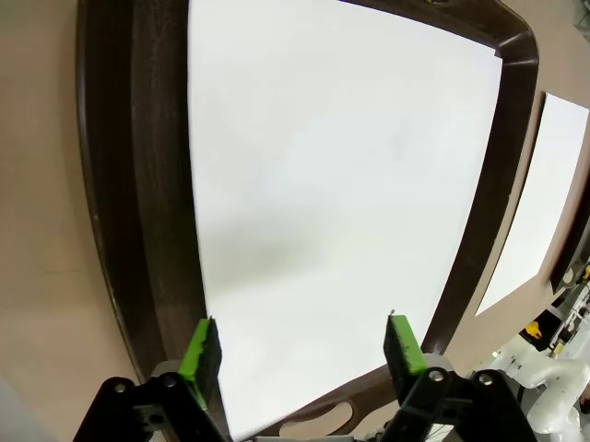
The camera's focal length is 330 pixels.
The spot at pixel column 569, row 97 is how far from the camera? Roughly 286mm from the viewpoint.
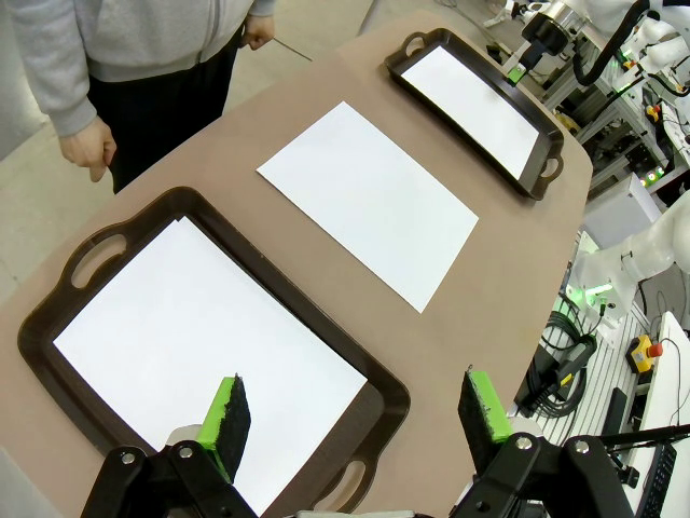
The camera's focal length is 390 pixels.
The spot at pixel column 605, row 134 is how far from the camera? Roughly 2075mm from the viewpoint.
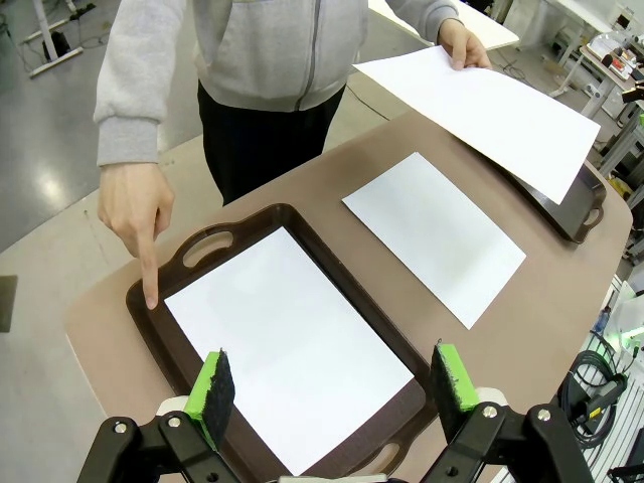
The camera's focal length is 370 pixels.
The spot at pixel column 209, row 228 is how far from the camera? Roughly 509mm from the viewpoint.
